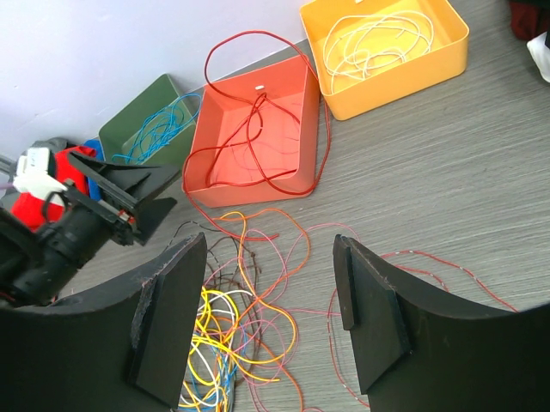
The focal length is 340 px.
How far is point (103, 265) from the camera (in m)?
0.578
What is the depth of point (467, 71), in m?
0.426
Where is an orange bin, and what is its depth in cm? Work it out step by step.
Location: (350, 96)
Edges: (316, 63), (465, 24)
Size in the image = sqrt((465 - 316)**2 + (63 - 24)**2) = 154 px
Real size ~ 21.4 cm
Depth = focal length * real size / size in the image = 340 * 21.4 / 154 = 47.2 cm
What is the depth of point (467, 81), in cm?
42.1
